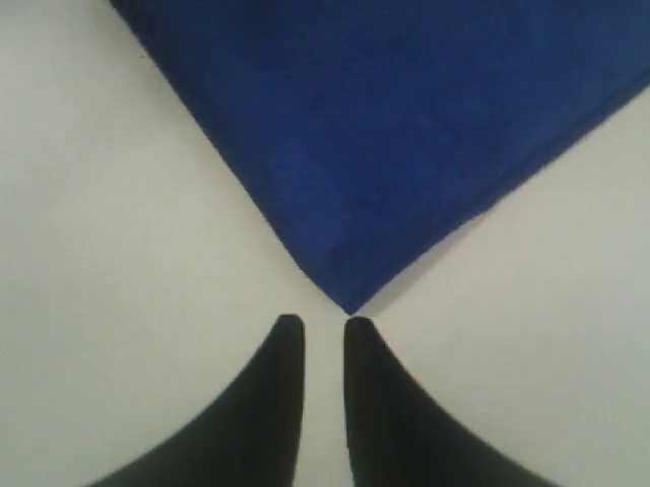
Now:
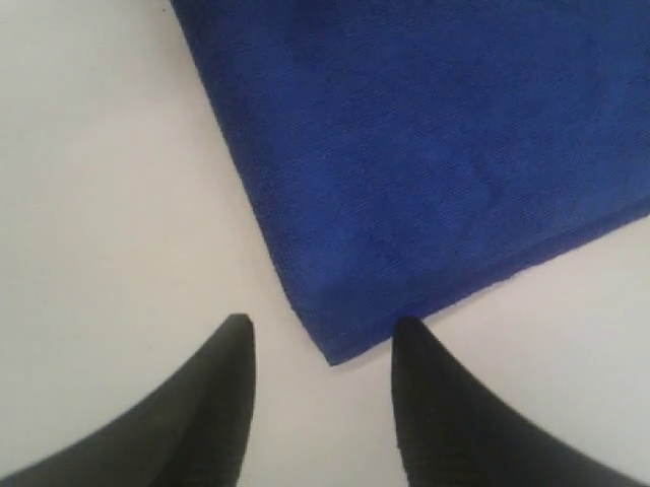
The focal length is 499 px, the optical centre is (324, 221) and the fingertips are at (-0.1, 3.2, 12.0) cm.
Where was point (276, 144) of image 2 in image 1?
[259, 140]
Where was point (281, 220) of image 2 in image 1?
[278, 203]
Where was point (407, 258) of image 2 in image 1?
[394, 209]
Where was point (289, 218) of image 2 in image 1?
[284, 199]
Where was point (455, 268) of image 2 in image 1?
[437, 209]
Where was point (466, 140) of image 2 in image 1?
[422, 96]
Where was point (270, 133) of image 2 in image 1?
[252, 132]
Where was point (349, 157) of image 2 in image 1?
[322, 136]
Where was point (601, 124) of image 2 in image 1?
[540, 54]
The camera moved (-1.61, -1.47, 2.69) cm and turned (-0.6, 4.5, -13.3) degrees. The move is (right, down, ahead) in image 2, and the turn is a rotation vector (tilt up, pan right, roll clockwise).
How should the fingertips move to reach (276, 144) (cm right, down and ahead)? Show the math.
Same point in image 1: (259, 140)
Lens distortion: small
Without the rotation = (259, 140) rotated by (0.6, -4.5, 13.3) degrees = (240, 116)
Shift in x = 240 − 276 = -36 px
Pixels from centre = 240 − 324 = -84 px
Depth = (focal length × move right − pixels from centre × move ahead) ÷ shift = (499 × (-1.61) − (-84) × 2.69) ÷ (-36) = (-803.39 − (-225.96)) ÷ (-36) = -577.43 ÷ (-36) = 16.0 cm
Right of the camera = (x − centre x) × depth ÷ focal length = (276 − 324) × 16.0 ÷ 499 = -1.5 cm
Down from the camera = (y − centre y) × depth ÷ focal length = (144 − 221) × 16.0 ÷ 499 = -2.5 cm
Offset = (right, down, depth) − fingertips = (-1.5, -2.5, 16.0) − (-0.1, 3.2, 12.0) = (-1.4, -5.7, 4.0) cm
Between the fingers? no
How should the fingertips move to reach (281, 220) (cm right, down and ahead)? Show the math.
Same point in image 1: (278, 203)
Lens distortion: small
Without the rotation = (278, 203) rotated by (0.6, -4.5, 13.3) degrees = (244, 183)
Shift in x = 244 − 281 = -37 px
Pixels from centre = 244 − 324 = -80 px
Depth = (focal length × move right − pixels from centre × move ahead) ÷ shift = (499 × (-1.61) − (-80) × 2.69) ÷ (-37) = (-803.39 − (-215.2)) ÷ (-37) = -588.19 ÷ (-37) = 15.9 cm
Right of the camera = (x − centre x) × depth ÷ focal length = (281 − 324) × 15.9 ÷ 499 = -1.4 cm
Down from the camera = (y − centre y) × depth ÷ focal length = (220 − 221) × 15.9 ÷ 499 = 0.0 cm
Offset = (right, down, depth) − fingertips = (-1.4, 0.0, 15.9) − (-0.1, 3.2, 12.0) = (-1.3, -3.2, 3.9) cm
Between the fingers? no
